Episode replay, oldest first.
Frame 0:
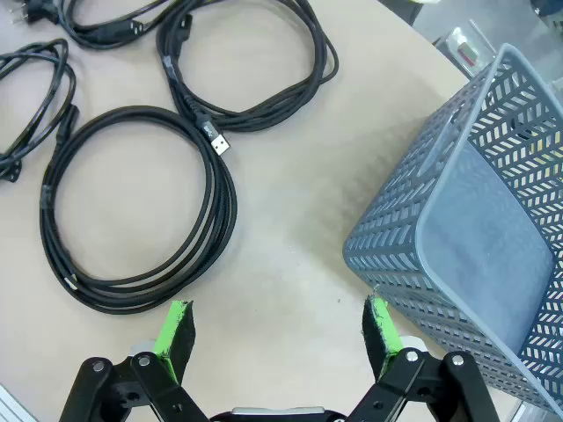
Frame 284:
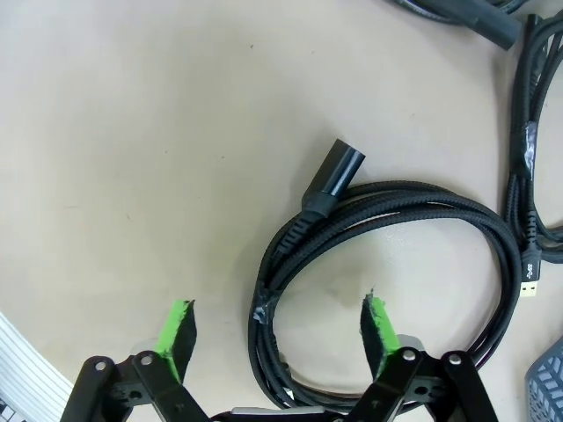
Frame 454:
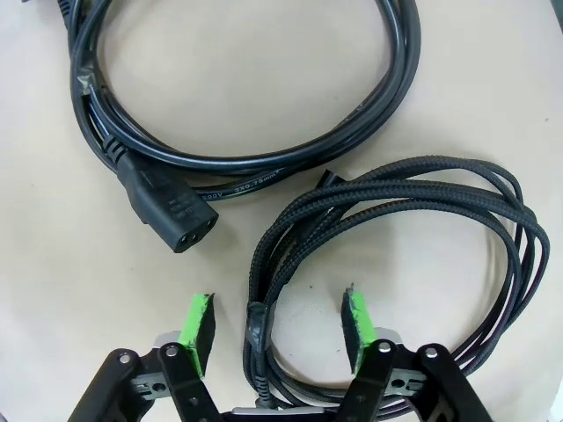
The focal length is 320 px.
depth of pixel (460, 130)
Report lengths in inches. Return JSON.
{"value_in": 5.5}
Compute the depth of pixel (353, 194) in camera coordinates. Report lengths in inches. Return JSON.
{"value_in": 5.0}
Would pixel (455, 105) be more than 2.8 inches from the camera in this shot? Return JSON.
{"value": true}
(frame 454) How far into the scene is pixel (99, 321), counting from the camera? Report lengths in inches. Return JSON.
{"value_in": 6.4}
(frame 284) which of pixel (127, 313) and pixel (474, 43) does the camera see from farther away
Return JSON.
{"value": "pixel (127, 313)"}
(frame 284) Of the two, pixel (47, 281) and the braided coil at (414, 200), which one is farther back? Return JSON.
{"value": "pixel (47, 281)"}
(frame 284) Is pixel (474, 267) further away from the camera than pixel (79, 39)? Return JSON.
{"value": true}
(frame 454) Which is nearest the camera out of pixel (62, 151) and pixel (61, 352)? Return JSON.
{"value": "pixel (62, 151)"}
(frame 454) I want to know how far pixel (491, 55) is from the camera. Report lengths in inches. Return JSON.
{"value_in": 5.1}
